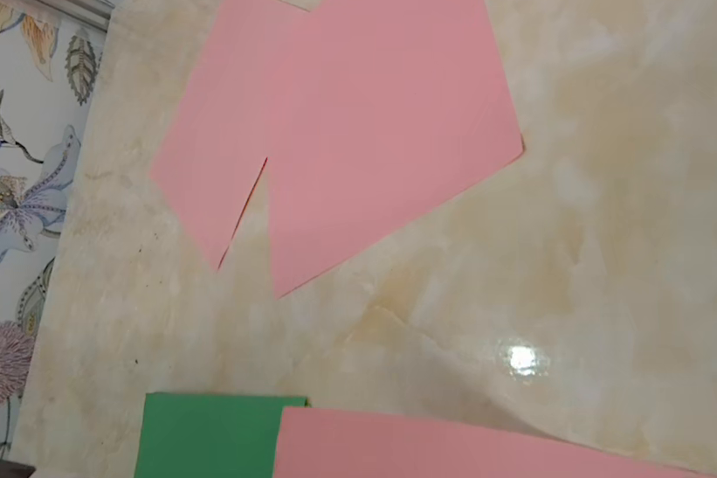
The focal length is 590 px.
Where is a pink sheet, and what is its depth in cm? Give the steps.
Location: (209, 159)
Edge pixels: (182, 224), (277, 0)
Span in pixels = sqrt((277 - 182)^2 + (224 - 0)^2) = 243 px
True span ≈ 18.8 cm
Distance from the camera = focal length * true span / span in pixels = 590 * 18.8 / 243 = 45.6 cm
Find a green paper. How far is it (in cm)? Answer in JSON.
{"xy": [209, 436], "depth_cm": 37.5}
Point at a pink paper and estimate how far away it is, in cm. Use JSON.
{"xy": [389, 105], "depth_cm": 33.8}
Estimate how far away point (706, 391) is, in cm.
18.8
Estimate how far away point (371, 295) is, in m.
0.308
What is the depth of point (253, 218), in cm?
41.1
